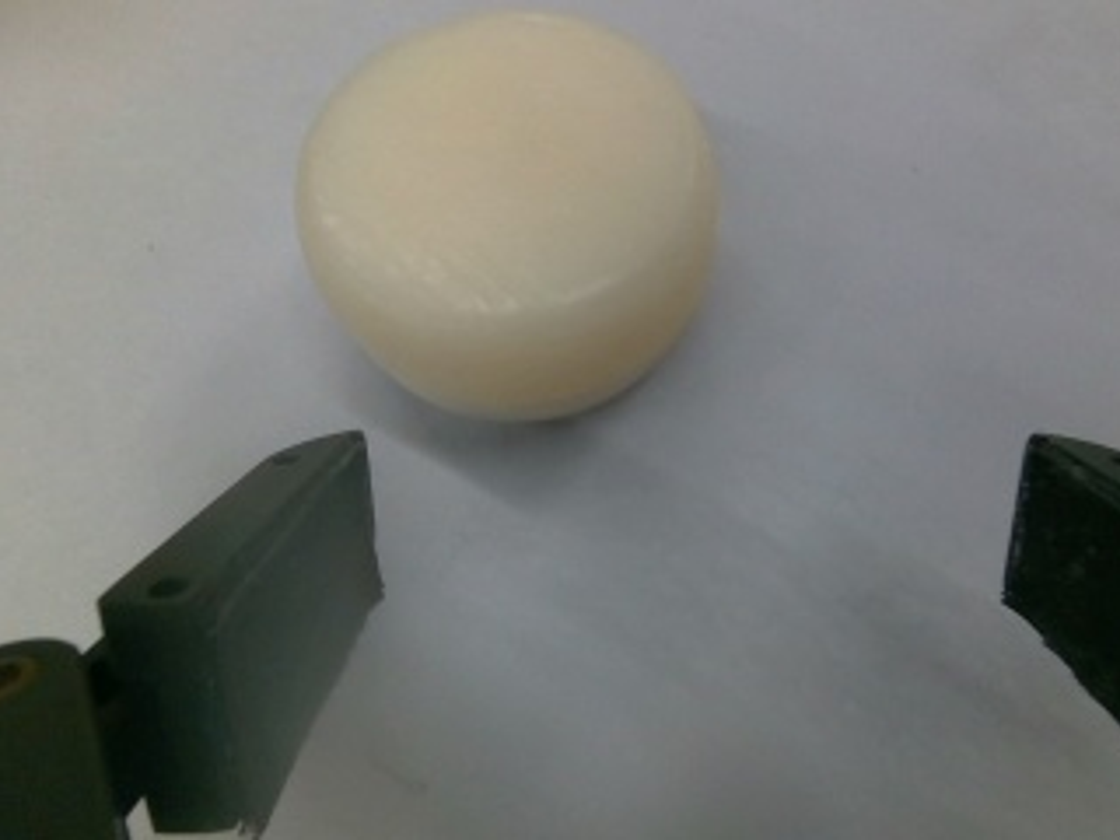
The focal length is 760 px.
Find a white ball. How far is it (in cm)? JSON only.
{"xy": [505, 173], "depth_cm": 11.3}
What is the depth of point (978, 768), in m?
0.12
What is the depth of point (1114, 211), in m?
0.15
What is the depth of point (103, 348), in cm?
14.5
